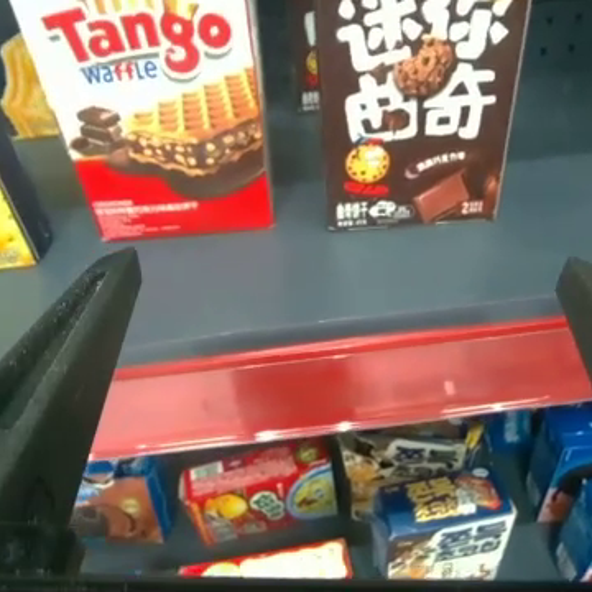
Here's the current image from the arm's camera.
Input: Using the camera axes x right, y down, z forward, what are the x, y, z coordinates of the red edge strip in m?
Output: (0.002, 0.037, 0.235)
